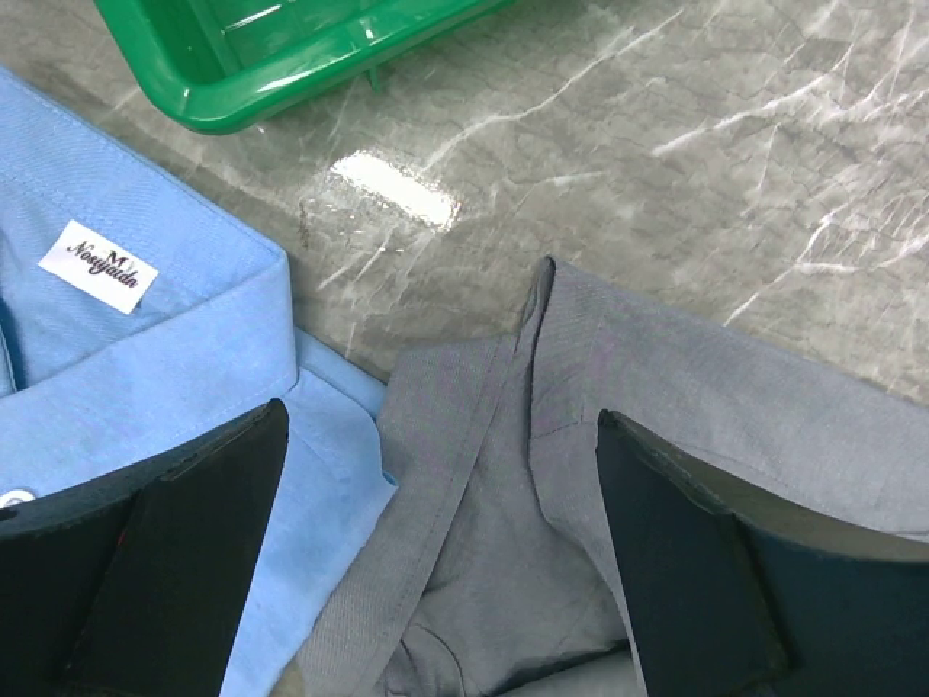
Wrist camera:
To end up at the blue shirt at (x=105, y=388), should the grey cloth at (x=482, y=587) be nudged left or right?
left

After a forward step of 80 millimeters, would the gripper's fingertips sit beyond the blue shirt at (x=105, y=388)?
Yes

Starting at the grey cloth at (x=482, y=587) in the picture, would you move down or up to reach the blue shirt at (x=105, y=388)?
up

